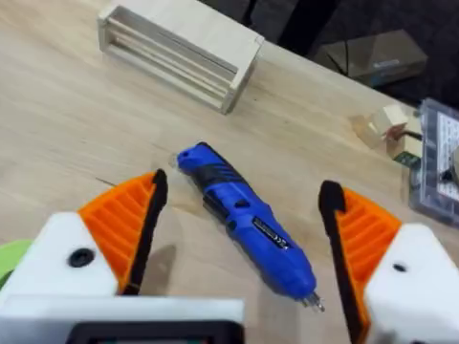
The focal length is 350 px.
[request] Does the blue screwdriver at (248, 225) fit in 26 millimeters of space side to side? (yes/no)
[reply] No
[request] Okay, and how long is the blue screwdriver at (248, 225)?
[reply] 222 millimeters
